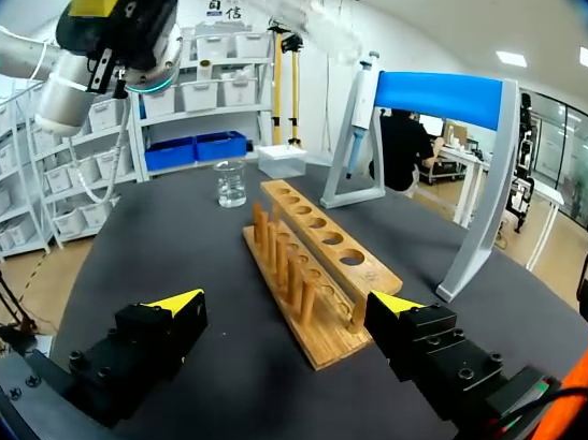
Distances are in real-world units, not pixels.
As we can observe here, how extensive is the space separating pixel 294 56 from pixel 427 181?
8.177 ft

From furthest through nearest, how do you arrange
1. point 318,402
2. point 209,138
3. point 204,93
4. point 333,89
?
point 333,89 > point 209,138 > point 204,93 > point 318,402

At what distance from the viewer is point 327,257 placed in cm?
17.7

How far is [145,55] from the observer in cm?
12.3

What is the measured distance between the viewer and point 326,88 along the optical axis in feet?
7.684

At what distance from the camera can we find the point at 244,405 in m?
0.134

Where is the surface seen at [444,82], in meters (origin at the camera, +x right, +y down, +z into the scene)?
(0.203, -0.181, 0.210)

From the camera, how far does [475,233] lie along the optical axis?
19.1 cm

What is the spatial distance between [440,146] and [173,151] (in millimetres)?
2089

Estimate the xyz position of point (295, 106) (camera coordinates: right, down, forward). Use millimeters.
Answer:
(15, -1043, 1907)

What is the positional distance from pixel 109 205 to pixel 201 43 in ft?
5.311

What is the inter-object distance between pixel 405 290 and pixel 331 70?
2.763 m

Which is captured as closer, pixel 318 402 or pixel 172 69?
pixel 318 402

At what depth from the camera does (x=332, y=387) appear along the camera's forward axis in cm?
15.0

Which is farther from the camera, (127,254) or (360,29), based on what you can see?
(360,29)

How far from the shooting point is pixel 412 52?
8.287ft

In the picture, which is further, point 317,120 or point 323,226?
point 317,120

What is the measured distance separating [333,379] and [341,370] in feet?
0.036

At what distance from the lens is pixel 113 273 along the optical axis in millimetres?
254

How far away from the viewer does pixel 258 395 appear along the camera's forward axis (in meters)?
0.143

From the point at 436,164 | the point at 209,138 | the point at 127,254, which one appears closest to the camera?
the point at 127,254

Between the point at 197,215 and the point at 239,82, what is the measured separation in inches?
60.74

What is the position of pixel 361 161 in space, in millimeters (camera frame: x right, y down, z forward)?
(910, -779, 2877)
